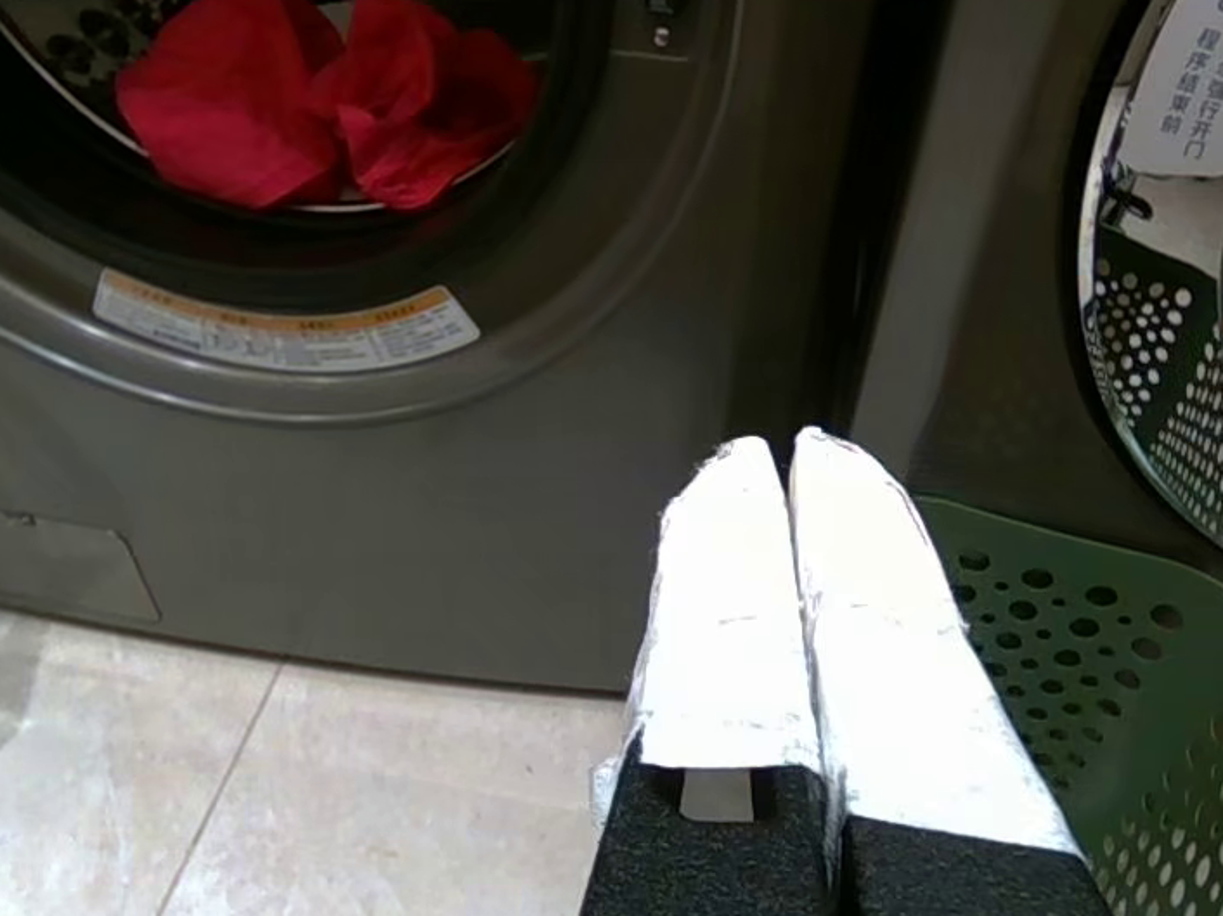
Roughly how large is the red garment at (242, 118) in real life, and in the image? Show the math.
True span ≈ 14.1 cm
Endpoints: (177, 184), (333, 28)
Apparent span = √((333 − 177)² + (184 − 28)²) = 221 px
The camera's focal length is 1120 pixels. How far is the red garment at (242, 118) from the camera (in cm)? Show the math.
Distance = focal length × true span / apparent span = 1120 × 14.1 / 221 = 71.5 cm
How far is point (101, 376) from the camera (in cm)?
70.2
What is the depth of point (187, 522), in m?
0.80
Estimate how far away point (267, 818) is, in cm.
84.4
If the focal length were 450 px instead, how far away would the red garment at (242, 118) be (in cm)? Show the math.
Distance = focal length × true span / apparent span = 450 × 14.1 / 221 = 28.7 cm
